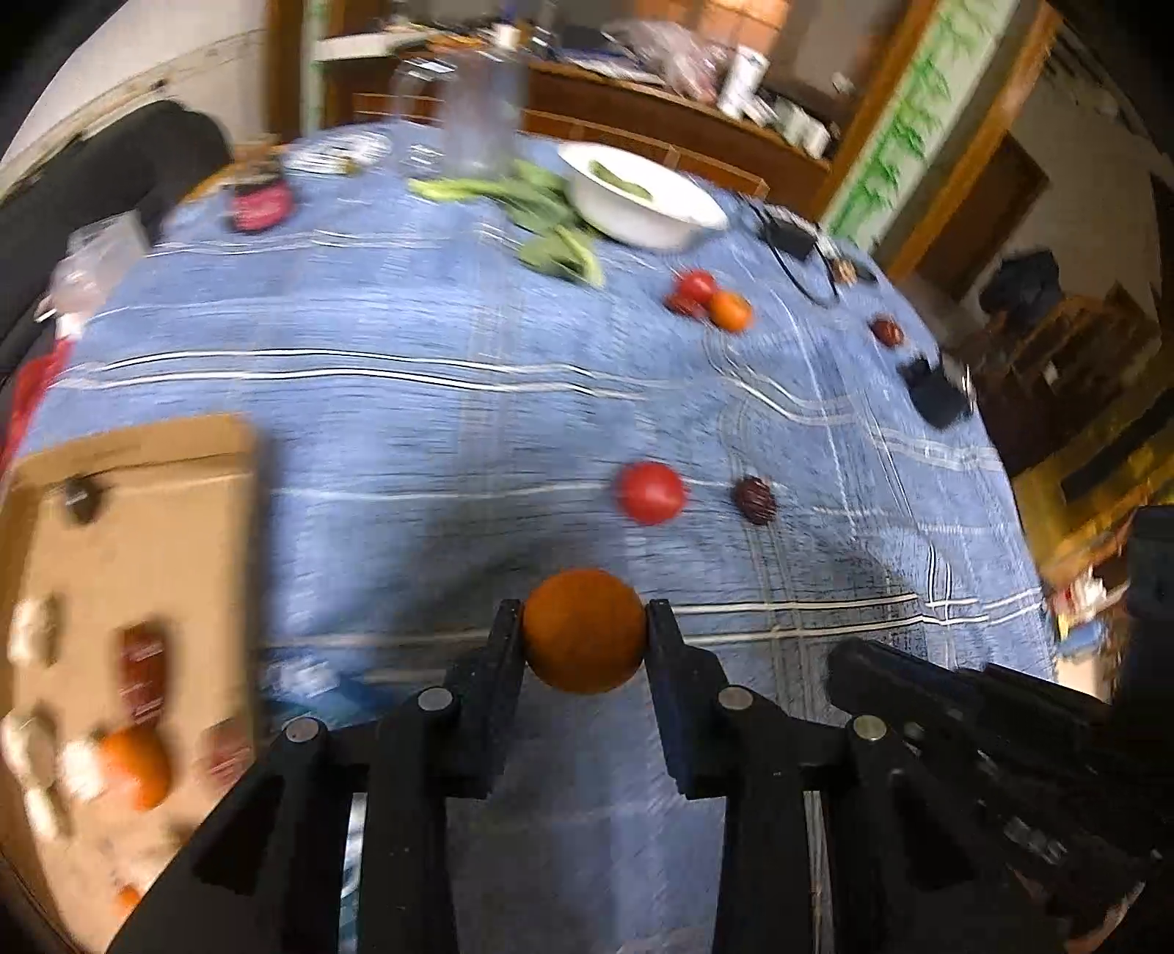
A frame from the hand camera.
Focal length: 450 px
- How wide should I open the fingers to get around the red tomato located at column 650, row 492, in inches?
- about 1.3 in
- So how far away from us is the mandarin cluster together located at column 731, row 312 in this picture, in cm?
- about 30.1 cm
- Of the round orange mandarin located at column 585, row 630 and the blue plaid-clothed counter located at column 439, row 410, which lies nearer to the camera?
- the round orange mandarin
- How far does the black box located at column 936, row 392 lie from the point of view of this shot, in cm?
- about 32.7 cm
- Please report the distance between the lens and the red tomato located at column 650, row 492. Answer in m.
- about 0.197 m
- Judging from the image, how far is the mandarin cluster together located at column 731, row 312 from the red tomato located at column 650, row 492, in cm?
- about 18.7 cm
